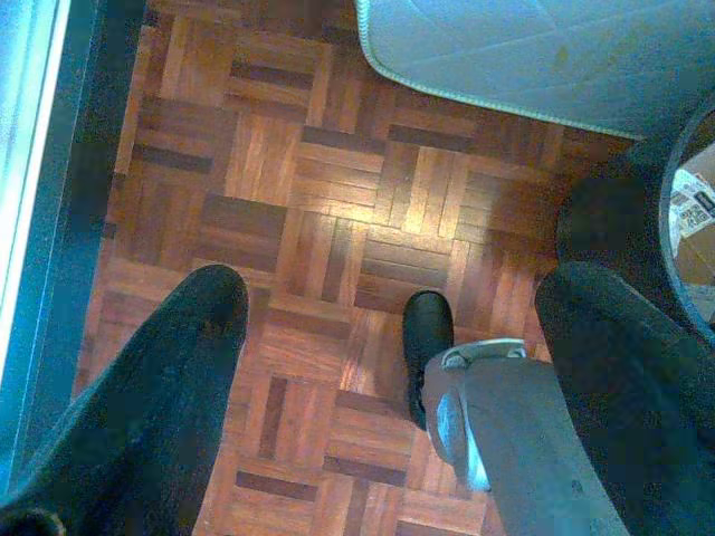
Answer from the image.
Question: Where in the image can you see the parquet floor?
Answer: (289, 190)

